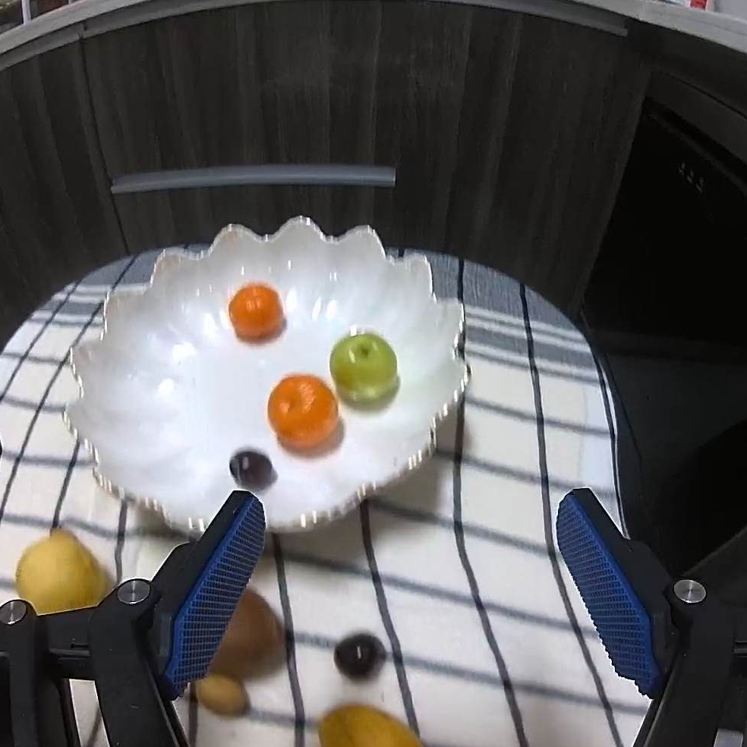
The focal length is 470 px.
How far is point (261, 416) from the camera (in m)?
0.331
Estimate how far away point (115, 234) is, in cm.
84.9
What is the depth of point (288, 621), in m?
0.238
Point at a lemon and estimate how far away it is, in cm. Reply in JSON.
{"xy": [59, 575], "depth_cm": 18.7}
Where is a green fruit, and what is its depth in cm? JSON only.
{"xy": [363, 363], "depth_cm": 31.8}
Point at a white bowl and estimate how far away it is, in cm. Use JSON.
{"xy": [173, 390], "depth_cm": 33.9}
